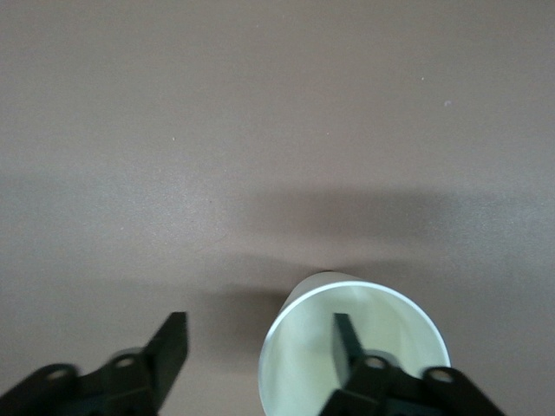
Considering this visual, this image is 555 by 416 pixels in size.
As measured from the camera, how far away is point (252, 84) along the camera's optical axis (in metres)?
0.217

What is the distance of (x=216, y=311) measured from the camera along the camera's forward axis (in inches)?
8.53

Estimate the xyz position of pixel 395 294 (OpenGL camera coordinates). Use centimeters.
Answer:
(4.7, -3.4, -13.7)

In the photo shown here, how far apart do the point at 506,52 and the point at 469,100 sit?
39 millimetres

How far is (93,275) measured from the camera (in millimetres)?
219

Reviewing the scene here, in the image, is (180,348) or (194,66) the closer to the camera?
(180,348)

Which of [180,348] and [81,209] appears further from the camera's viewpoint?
[81,209]

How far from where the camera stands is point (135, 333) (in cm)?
21.8

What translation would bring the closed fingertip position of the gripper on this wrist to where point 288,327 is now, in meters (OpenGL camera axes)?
(0.015, -0.010, -0.046)

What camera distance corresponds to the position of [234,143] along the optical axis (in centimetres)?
21.7

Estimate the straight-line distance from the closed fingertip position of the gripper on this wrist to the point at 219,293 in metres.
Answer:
0.061

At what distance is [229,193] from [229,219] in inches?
0.66

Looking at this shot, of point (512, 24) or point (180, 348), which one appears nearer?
point (180, 348)

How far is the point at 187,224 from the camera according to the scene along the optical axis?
21.7cm

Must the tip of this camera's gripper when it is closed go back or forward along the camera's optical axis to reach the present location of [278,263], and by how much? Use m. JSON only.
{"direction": "forward", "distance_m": 0.052}

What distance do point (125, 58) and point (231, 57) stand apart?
0.070 metres

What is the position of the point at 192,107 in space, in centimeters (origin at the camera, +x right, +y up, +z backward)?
(-5.7, 6.8, -21.8)

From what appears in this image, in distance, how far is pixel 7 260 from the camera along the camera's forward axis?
220 millimetres

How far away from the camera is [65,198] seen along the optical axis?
0.219m

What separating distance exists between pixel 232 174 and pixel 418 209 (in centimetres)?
12.1

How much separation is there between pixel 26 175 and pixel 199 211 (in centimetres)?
11.8

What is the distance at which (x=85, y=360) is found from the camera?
219 millimetres

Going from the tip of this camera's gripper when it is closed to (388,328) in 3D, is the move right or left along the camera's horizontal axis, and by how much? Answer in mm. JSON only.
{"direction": "right", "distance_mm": 71}

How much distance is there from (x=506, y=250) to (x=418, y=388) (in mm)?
151

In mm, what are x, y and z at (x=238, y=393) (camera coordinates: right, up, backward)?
(-27, -118, -216)
